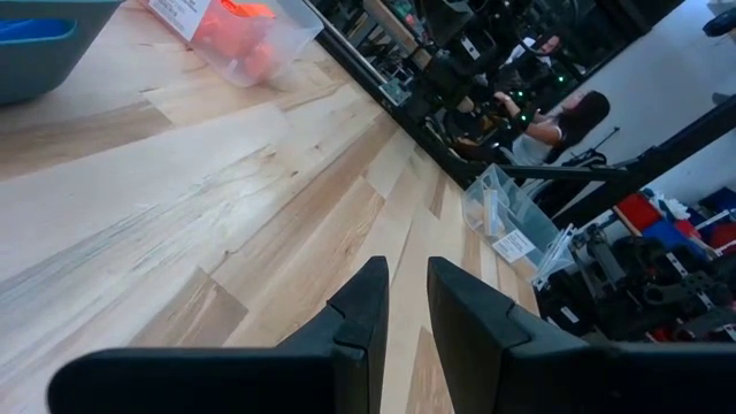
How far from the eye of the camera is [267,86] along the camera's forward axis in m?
0.439

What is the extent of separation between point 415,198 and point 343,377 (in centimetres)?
50.7

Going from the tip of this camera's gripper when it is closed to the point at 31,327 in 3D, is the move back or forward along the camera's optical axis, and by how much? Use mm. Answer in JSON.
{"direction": "forward", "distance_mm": 44}

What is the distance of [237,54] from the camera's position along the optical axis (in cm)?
37.2

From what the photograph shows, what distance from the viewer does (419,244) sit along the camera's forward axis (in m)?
0.450

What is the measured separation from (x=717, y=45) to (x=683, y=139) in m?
4.025

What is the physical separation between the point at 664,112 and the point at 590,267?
147.27 inches

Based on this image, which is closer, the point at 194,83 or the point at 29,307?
the point at 29,307

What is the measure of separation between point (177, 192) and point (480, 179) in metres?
0.555

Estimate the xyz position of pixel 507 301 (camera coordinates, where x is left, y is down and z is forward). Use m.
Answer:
(-0.028, 0.019, 0.076)

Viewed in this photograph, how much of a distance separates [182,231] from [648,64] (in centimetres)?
459.6

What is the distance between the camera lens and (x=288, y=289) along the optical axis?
0.867 feet

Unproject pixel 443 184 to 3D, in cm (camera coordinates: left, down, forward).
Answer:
(-12.9, -4.7, 67.0)

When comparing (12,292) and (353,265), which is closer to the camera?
(12,292)

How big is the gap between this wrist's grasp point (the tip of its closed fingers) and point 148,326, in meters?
0.148

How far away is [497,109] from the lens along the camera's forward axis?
68.1cm

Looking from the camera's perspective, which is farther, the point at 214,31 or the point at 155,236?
the point at 214,31

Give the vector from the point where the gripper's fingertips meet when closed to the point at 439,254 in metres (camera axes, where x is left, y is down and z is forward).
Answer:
(-0.077, 0.037, 0.365)

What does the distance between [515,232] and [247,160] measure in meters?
0.473

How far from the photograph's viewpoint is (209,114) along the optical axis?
329 mm

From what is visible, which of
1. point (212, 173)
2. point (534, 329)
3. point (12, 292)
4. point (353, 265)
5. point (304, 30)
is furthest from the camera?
point (304, 30)

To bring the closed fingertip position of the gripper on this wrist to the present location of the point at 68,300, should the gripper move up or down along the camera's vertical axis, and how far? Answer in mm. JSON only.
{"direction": "down", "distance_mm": 22}

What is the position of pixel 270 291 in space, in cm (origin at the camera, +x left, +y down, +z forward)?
(6.8, 5.5, 25.2)

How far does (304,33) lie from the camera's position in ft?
1.311

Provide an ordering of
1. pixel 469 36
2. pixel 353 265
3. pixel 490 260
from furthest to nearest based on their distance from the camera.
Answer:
pixel 490 260 → pixel 469 36 → pixel 353 265

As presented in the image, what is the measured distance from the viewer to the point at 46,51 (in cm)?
18.5

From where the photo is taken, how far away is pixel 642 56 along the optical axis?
358.8 cm
